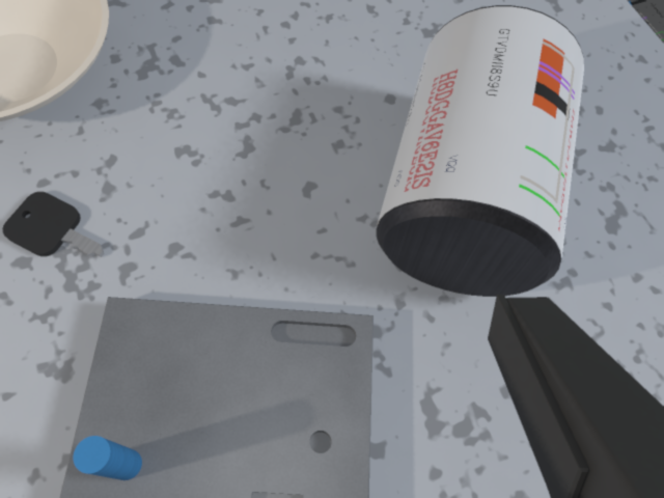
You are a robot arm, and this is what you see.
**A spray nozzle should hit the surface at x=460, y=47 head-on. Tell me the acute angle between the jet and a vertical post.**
Approx. 39°

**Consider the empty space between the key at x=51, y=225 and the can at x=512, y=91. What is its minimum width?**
Approx. 13 cm

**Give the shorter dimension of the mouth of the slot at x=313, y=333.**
Approx. 1 cm

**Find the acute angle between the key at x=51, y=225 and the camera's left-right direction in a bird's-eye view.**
Approx. 27°

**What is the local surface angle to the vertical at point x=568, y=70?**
Approx. 53°

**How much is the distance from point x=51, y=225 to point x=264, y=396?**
Approx. 13 cm

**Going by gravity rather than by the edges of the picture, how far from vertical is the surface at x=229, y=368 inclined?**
Approx. 90°

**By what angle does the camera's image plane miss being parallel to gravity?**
Approx. 65°

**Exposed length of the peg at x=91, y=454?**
Approx. 4 cm

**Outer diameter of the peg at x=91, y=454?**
Approx. 1 cm

